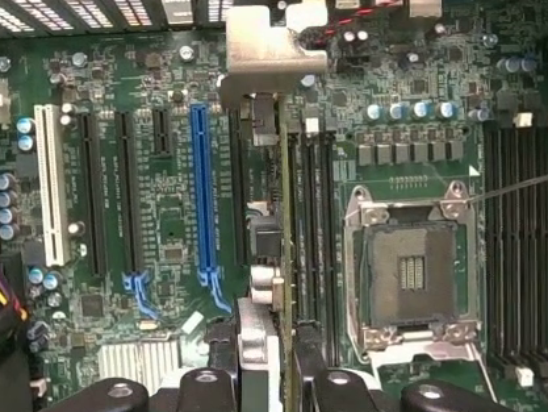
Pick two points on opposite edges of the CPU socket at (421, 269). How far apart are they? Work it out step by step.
Actual span: about 7.8 cm
Opposite edges: (343, 274), (477, 266)
Apparent span = sqrt((477 - 343)^2 + (274 - 266)^2) = 134 px
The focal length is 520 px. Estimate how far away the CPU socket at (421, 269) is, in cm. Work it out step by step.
Depth = focal length * actual span / apparent span = 520 * 7.8 / 134 = 30.3 cm
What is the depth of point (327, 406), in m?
0.098
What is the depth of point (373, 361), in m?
0.283
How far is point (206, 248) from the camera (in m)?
0.281
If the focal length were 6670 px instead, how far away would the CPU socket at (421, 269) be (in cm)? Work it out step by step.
Depth = focal length * actual span / apparent span = 6670 * 7.8 / 134 = 388.3 cm
